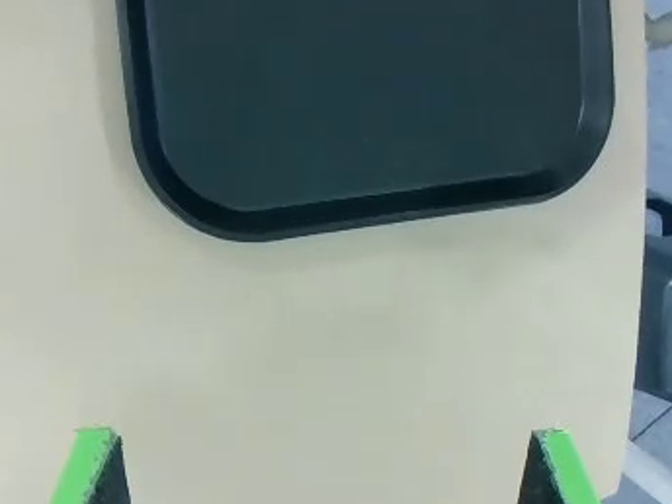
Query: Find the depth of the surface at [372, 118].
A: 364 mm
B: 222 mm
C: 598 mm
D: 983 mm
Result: A
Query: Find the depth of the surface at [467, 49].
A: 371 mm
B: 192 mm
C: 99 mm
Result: A
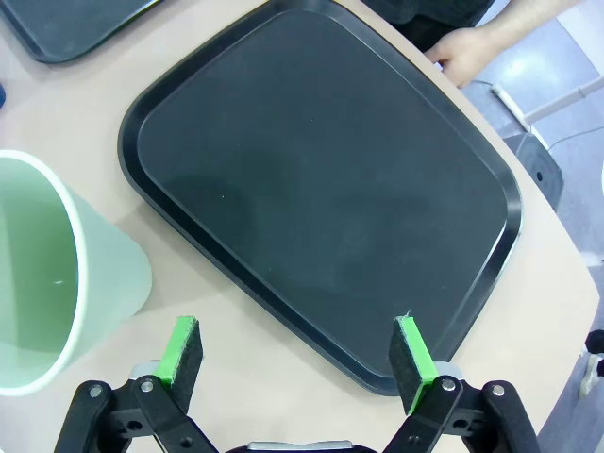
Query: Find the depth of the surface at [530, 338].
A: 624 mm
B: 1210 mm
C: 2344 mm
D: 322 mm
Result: D
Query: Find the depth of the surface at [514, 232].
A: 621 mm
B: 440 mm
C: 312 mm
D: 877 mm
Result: C
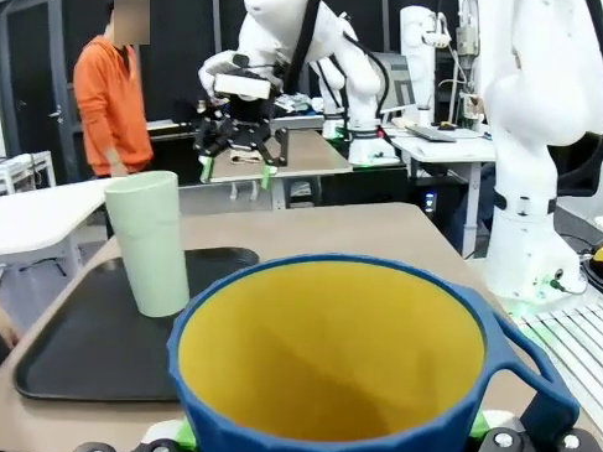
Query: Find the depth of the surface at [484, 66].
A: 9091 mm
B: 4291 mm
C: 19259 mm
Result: B
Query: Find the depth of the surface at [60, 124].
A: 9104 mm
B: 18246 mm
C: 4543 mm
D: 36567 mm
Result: C
